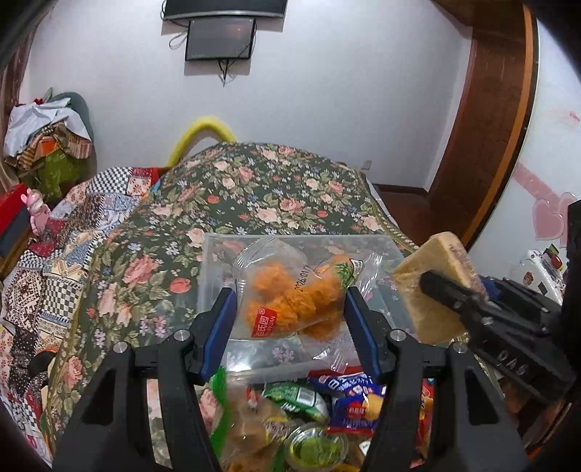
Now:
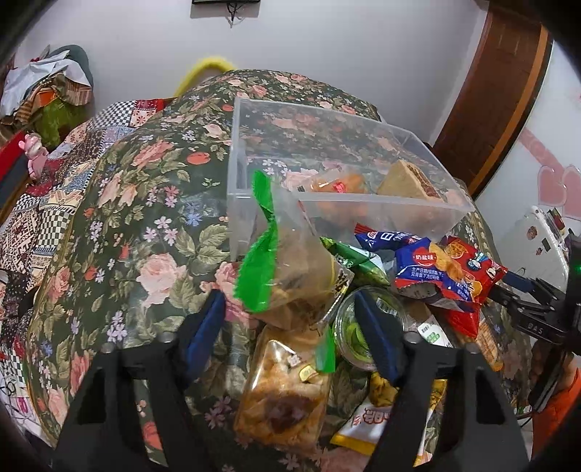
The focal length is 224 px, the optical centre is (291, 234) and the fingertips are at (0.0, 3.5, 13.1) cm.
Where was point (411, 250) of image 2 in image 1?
[346, 404]
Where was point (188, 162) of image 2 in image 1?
[171, 291]
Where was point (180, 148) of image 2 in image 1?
[164, 270]
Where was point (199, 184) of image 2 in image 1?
[182, 315]
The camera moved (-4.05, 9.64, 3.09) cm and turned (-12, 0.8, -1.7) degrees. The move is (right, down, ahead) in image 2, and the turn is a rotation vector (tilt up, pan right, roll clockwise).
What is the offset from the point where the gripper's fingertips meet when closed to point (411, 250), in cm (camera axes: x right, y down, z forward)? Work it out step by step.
In image 1: (346, 404)
Lens distortion: too large to triangulate
Depth by eye ≈ 13.6 cm
Right of the camera ≈ 8.1 cm
Down from the camera ≈ 1.1 cm
From the fingertips = (right, down, depth) - fingertips = (8.1, 1.1, 13.6) - (0.0, 3.5, 13.1) = (8.1, -2.4, 0.5) cm
Between the fingers? no
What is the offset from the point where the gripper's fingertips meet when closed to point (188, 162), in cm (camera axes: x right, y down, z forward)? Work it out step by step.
In image 1: (171, 291)
Lens distortion: too large to triangulate
Depth by eye ≈ 22.9 cm
Right of the camera ≈ -11.8 cm
Down from the camera ≈ -8.3 cm
From the fingertips = (right, down, depth) - fingertips = (-11.8, -8.3, 22.9) - (0.0, 3.5, 13.1) = (-11.8, -11.8, 9.8) cm
Between the fingers? no
